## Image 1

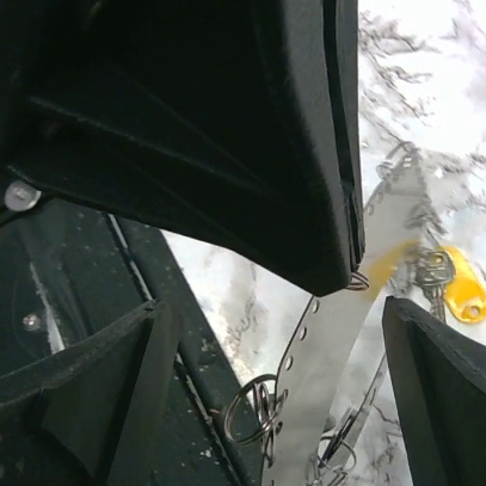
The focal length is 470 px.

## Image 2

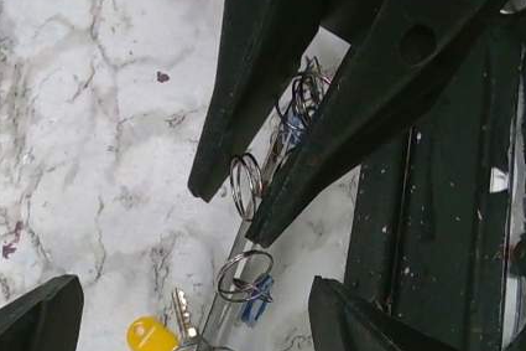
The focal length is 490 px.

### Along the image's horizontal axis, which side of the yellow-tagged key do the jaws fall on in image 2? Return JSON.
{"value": "right"}

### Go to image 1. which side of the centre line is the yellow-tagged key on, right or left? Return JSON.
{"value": "right"}

